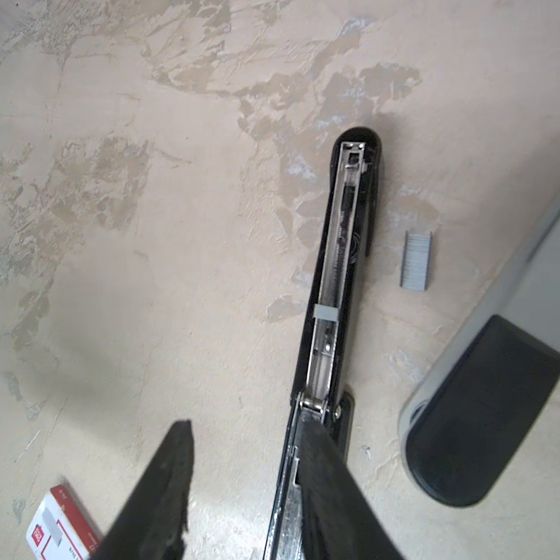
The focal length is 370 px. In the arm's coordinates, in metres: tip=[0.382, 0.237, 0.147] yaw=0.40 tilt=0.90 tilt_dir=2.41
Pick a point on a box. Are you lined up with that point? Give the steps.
Box: at (61, 537)
Going straight down, the gripper lands at: (343, 406)
Gap right in the picture ≈ -0.210 m
Gap up in the picture ≈ -0.089 m
Picture right, in the arm's axes = (cos(yaw), sin(yaw)) = (cos(0.40), sin(0.40)) = (0.921, 0.389)
Picture up, in the arm's axes = (-sin(yaw), cos(yaw)) = (-0.389, 0.921)
Move = gap right · picture right + gap up · picture up = -0.210 · (0.921, 0.389) + (-0.089) · (-0.389, 0.921) = (-0.159, -0.164) m
Target = tip + move = (0.382, 0.237) + (-0.159, -0.164) = (0.223, 0.073) m
Distance to move = √((-0.159)² + (-0.164)²) = 0.228 m
Lined up (within 0.02 m)? 0.228 ≥ 0.02, so no
